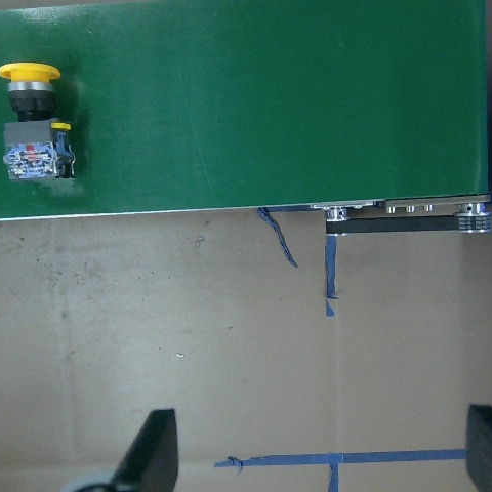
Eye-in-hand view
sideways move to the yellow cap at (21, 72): Left by 19.6 centimetres
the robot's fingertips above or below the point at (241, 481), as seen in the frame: Above
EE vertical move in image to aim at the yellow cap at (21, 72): Up
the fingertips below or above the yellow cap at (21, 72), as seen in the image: Below
